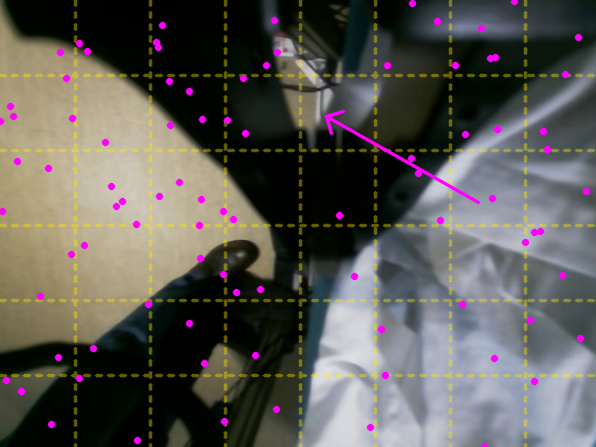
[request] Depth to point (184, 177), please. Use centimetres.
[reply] 112.7
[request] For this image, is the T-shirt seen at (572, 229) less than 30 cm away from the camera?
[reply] Yes.
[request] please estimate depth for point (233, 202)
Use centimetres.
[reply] 111.8
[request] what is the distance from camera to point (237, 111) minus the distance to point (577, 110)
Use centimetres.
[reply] -9.6
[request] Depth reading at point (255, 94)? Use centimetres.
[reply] 7.1
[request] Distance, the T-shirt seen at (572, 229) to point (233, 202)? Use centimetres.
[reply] 102.1
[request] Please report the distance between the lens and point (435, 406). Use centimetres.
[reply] 19.9
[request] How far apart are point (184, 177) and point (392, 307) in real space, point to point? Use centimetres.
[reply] 102.3
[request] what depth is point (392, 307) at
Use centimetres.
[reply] 22.0
